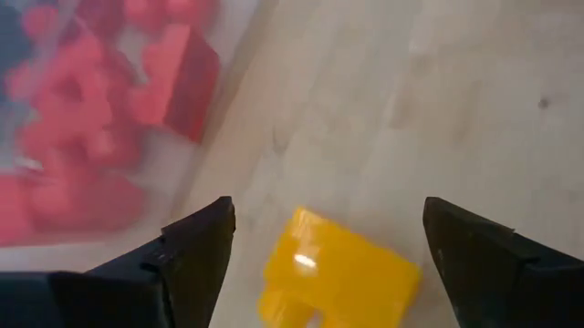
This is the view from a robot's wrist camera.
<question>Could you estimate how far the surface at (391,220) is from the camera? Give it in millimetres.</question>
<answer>It's about 162 millimetres away.</answer>
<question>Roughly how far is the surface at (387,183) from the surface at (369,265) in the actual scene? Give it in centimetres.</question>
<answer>Straight line: 5.4 centimetres.</answer>
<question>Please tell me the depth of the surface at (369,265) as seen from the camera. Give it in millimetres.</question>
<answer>That's 131 millimetres.</answer>
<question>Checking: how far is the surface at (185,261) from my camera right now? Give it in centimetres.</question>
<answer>It's roughly 6.9 centimetres from the lens.</answer>
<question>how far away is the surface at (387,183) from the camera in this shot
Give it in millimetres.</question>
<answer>Roughly 168 millimetres.</answer>
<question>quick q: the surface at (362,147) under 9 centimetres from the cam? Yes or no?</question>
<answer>no</answer>
